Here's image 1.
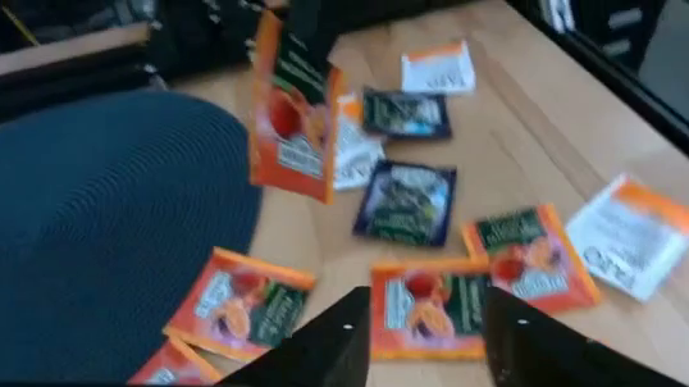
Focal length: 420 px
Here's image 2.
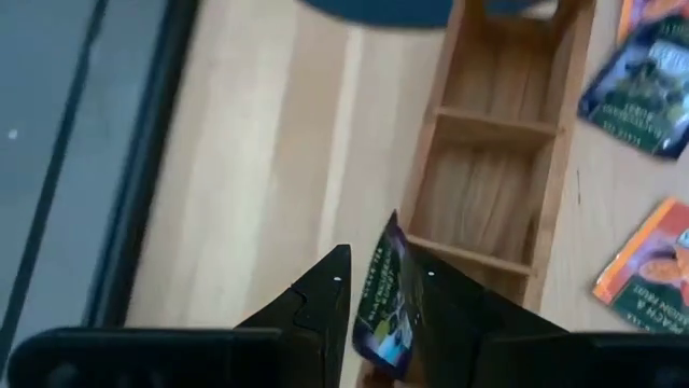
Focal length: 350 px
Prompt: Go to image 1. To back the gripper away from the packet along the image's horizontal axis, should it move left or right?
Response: Right.

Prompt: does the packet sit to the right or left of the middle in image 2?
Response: Right.

